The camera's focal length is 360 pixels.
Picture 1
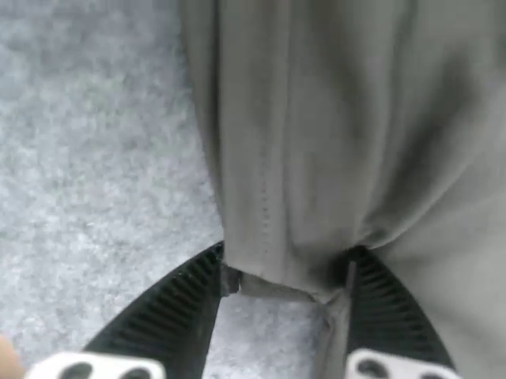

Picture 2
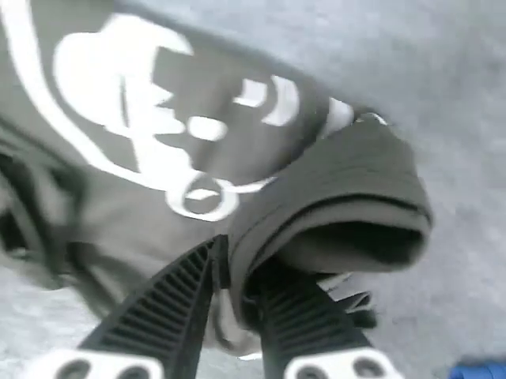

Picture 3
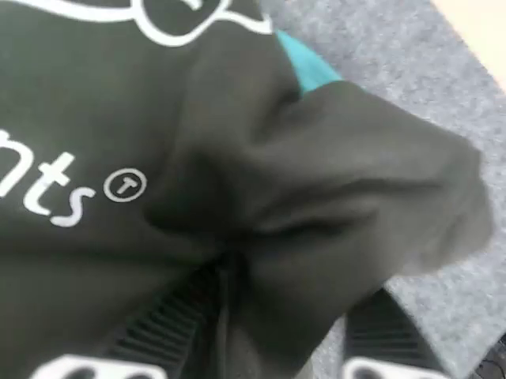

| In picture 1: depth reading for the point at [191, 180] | 11 centimetres. |
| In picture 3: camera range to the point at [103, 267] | 13 centimetres. |
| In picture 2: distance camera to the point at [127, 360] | 7 centimetres. |
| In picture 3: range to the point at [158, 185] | 13 centimetres. |
